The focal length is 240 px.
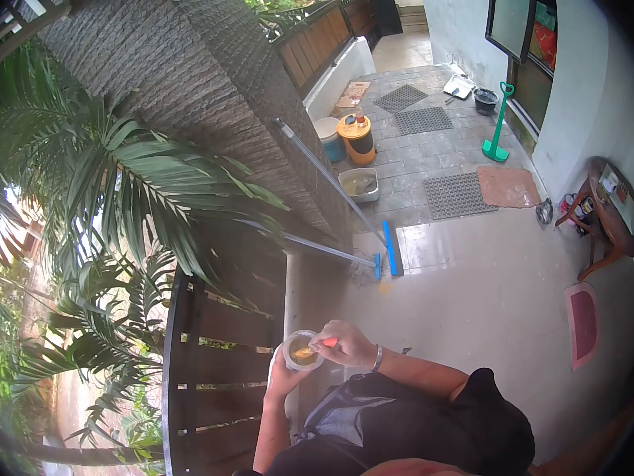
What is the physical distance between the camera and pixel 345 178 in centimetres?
188.3

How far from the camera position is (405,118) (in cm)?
220.9

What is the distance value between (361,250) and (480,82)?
8.861 ft

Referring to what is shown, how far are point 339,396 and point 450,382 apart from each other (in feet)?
0.72

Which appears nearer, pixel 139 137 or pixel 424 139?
pixel 139 137

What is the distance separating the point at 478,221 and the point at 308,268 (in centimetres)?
126.1

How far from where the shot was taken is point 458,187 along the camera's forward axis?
1.64 meters

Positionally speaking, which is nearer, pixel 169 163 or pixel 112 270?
pixel 169 163

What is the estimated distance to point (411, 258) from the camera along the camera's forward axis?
1.55 metres

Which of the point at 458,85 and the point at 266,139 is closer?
the point at 266,139

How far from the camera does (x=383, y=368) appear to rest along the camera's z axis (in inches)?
15.86

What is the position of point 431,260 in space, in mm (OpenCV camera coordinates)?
(794, 153, 1553)

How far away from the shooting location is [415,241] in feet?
5.26

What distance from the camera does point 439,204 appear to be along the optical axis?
162.3cm

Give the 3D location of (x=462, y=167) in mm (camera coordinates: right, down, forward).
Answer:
(1217, -580, 1705)

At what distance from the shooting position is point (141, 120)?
0.49 metres

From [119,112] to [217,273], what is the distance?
2.183 feet

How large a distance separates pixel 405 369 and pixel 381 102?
2.74m

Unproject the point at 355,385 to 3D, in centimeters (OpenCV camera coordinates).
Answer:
(7.9, 28.7, 40.8)

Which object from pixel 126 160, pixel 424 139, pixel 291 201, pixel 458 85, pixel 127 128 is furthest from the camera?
pixel 458 85

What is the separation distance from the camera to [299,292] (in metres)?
1.43

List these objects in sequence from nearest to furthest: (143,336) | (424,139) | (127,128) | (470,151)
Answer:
(127,128) → (143,336) → (470,151) → (424,139)

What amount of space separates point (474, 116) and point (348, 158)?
1.46 m
